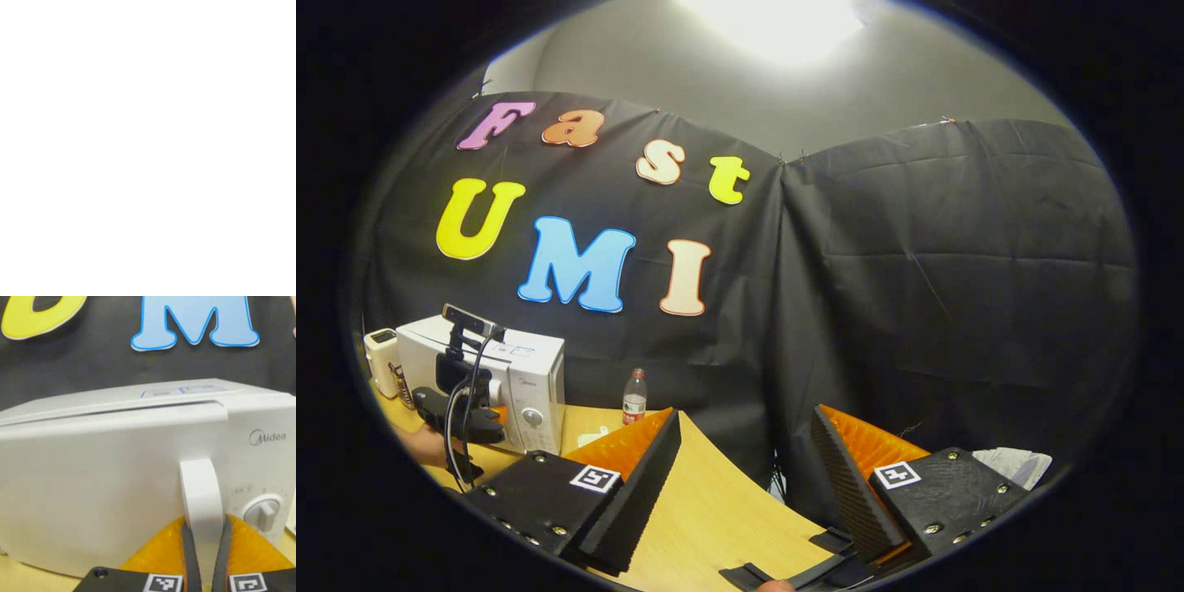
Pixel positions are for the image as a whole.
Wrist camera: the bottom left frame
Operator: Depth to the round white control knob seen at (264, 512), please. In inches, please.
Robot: 6.2 inches
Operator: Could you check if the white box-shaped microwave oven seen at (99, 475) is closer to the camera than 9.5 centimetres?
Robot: no
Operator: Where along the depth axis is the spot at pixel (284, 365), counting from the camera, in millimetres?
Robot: 476 millimetres
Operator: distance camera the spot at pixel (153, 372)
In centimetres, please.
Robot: 49.8 centimetres
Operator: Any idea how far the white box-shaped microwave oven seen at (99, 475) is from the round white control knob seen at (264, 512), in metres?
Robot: 0.144 metres
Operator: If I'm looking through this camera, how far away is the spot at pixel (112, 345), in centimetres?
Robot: 47.2 centimetres
